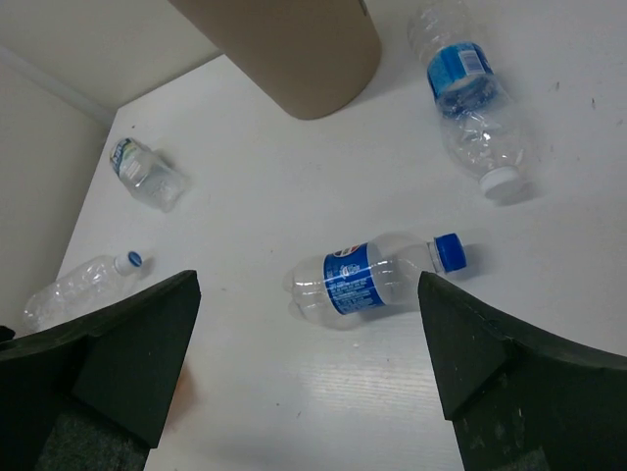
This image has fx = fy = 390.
[request] What's the distance between point <263, 380> and point <557, 183>, in centimetres?
[reply] Roughly 32.7cm.
[request] I need to know if point <342, 357> is closer than 20cm to the camera. Write 1 for yes and 0 for no.
[reply] 0
[request] What's the distance from my viewpoint to point <413, 222>, in centimetres?
[reply] Maybe 37.2cm.
[request] Is point <557, 183> less than 20cm out from the lens? Write 1 for yes and 0 for no.
[reply] 0
[request] What depth does the camera see point <475, 114> at, in centimetres?
[reply] I'd estimate 35.9cm.
[request] distance camera point <263, 380>
(in centimetres)
[reply] About 38.8cm.
[request] How far into the scene is point <288, 258>, counting from the camera, in centimetres?
[reply] Approximately 43.4cm.
[request] From the camera, how far is point <428, 136>, in centimetres?
[reply] Roughly 40.3cm from the viewpoint.
